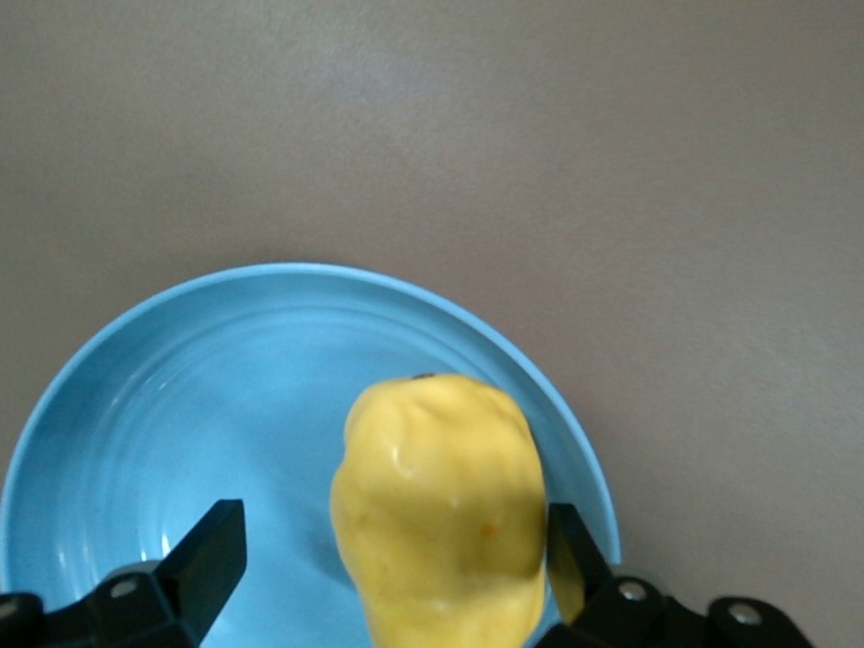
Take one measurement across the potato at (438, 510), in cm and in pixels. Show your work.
Physical size ~ 5.9 cm
Edge pixels: (331, 510), (547, 510)
Size in the image = 547 - 331 = 216 px
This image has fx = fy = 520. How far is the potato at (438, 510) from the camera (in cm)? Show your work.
Distance from the camera = focal length * physical size / size in the image = 520 * 5.9 / 216 = 14.2 cm
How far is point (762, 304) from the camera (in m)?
0.174
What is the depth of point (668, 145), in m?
0.170
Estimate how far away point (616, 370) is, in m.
0.177
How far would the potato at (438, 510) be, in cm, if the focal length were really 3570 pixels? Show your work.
Distance from the camera = focal length * physical size / size in the image = 3570 * 5.9 / 216 = 97.5 cm
